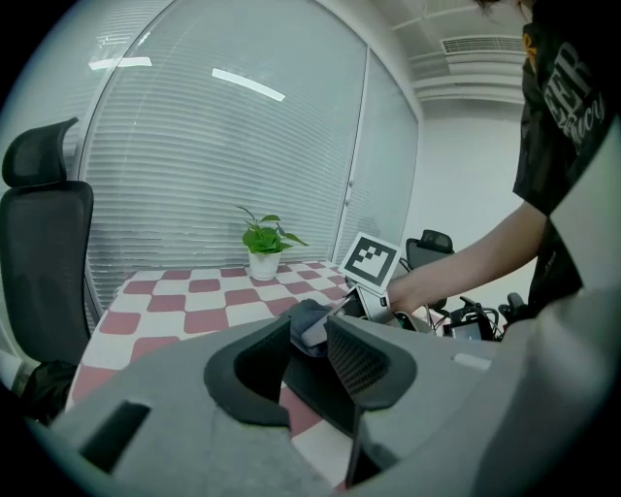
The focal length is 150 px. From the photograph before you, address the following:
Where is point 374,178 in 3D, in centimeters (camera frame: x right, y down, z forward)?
(42.5, -46.3, 88.9)

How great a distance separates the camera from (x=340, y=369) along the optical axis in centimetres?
8.8

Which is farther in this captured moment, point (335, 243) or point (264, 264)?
point (335, 243)

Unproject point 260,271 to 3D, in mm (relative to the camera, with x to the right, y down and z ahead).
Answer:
(-151, 74, 422)

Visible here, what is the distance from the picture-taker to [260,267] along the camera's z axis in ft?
1.365

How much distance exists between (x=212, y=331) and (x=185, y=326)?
0.181 ft

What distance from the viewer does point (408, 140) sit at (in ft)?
3.653

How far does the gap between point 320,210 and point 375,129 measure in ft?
2.367

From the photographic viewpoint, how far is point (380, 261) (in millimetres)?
170

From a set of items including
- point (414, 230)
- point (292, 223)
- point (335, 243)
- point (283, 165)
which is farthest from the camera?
point (414, 230)

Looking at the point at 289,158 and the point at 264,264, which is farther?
the point at 289,158

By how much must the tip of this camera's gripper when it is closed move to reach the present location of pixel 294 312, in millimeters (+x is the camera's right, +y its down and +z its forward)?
(-35, 54, 118)

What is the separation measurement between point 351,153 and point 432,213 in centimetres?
124.8

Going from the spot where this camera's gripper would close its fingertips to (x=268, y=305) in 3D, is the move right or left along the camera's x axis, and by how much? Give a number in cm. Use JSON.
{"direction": "left", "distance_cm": 11.0}

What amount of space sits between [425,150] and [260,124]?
6.166 feet

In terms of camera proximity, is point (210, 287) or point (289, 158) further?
point (289, 158)

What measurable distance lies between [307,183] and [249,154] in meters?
0.263

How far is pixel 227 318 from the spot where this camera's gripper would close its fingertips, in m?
0.246

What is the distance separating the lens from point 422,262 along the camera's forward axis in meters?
1.129

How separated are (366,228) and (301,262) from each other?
56.2 cm

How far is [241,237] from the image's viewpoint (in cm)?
49.9

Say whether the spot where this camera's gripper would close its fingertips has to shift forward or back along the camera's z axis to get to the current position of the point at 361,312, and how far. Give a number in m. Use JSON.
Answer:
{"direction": "forward", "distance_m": 0.073}

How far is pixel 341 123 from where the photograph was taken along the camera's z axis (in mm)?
611

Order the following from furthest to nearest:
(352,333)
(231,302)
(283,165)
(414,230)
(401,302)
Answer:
(414,230)
(283,165)
(231,302)
(401,302)
(352,333)

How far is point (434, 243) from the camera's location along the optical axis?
43.50 inches

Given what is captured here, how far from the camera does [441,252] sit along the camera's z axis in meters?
1.071

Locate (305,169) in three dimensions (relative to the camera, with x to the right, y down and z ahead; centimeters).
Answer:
(-2.4, -33.0, 58.0)
